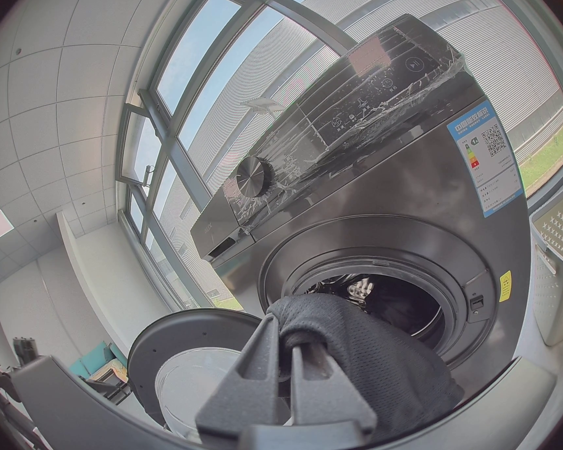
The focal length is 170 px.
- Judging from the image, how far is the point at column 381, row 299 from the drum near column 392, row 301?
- 1.1 in.
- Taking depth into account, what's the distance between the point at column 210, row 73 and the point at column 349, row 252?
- 63.7 in.
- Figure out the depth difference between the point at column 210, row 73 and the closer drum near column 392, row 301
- 26.3 in.
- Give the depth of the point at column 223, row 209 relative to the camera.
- 12.0 in.
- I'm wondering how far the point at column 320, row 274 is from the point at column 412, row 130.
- 8.9 in.
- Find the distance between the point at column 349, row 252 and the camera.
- 9.0 in.
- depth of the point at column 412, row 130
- 5.1 in.
